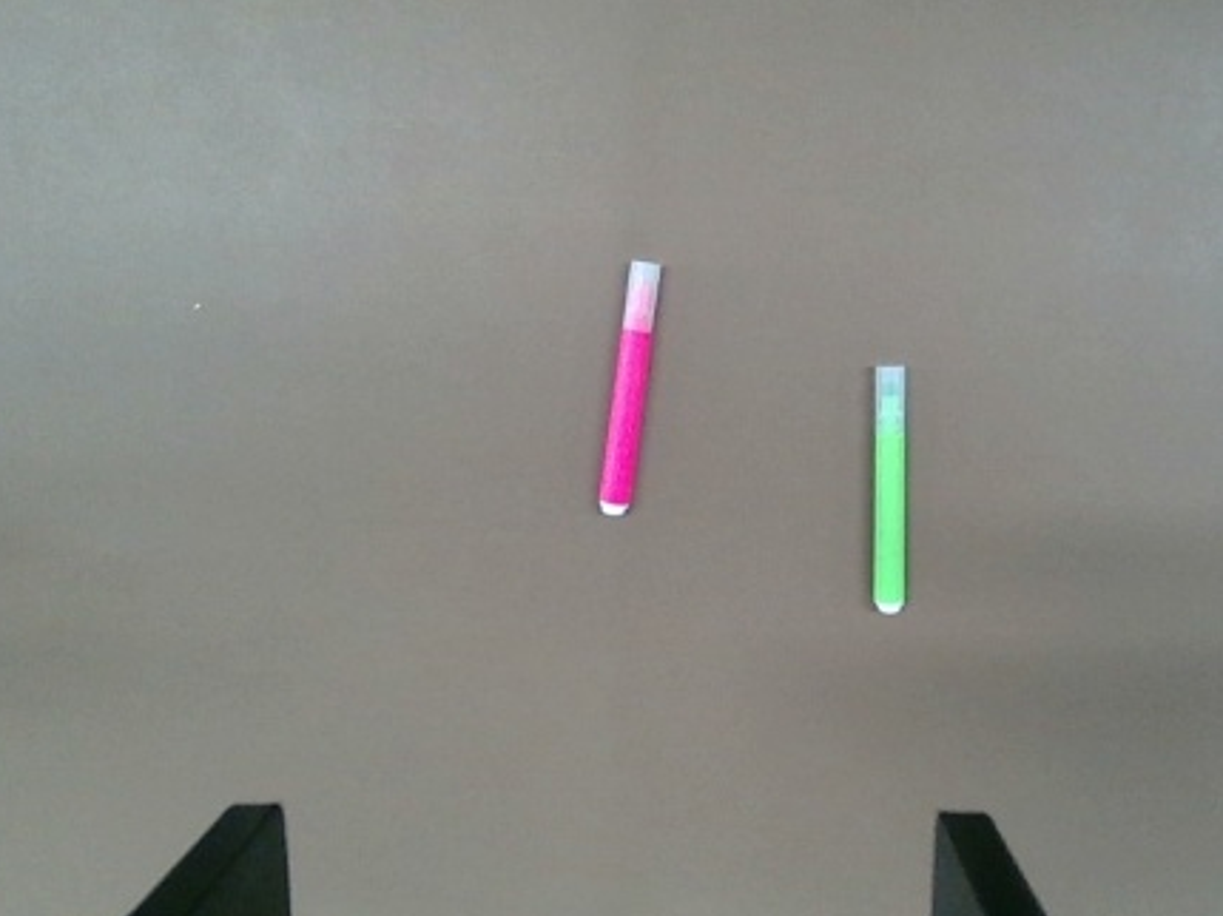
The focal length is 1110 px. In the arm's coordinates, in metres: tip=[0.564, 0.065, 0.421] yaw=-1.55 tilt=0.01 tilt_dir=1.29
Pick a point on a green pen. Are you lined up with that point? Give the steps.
Green pen: pixel (888, 413)
Spot straight below the gripper: (674, 462)
Offset right in the picture ≈ 0.113 m
Offset up in the picture ≈ 0.025 m
Picture right, in the arm's axes = (cos(yaw), sin(yaw)) = (cos(-1.55), sin(-1.55)) = (0.021, -1.000)
Picture up, in the arm's axes = (-sin(yaw), cos(yaw)) = (1.000, 0.021)
Move = offset right × picture right + offset up × picture up = 0.113 × (0.021, -1.000) + 0.025 × (1.000, 0.021) = (0.027, -0.112) m
Goal = tip + move = (0.564, 0.065) + (0.027, -0.112) = (0.591, -0.047) m
Distance to move = √(0.027² + (-0.112)²) = 0.115 m
Lined up (within 0.02 m)? 0.115 ≥ 0.02, so no
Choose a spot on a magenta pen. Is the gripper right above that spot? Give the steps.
Magenta pen: pixel (647, 277)
Spot straight below the gripper: (674, 462)
Offset right in the picture ≈ -0.013 m
Offset up in the picture ≈ 0.097 m
Picture right, in the arm's axes = (cos(yaw), sin(yaw)) = (cos(-1.55), sin(-1.55)) = (0.021, -1.000)
Picture up, in the arm's axes = (-sin(yaw), cos(yaw)) = (1.000, 0.021)
Move = offset right × picture right + offset up × picture up = -0.013 × (0.021, -1.000) + 0.097 × (1.000, 0.021) = (0.097, 0.015) m
Goal = tip + move = (0.564, 0.065) + (0.097, 0.015) = (0.661, 0.080) m
Distance to move = √(0.097² + 0.015²) = 0.098 m
Lined up (within 0.02 m)? 0.098 ≥ 0.02, so no
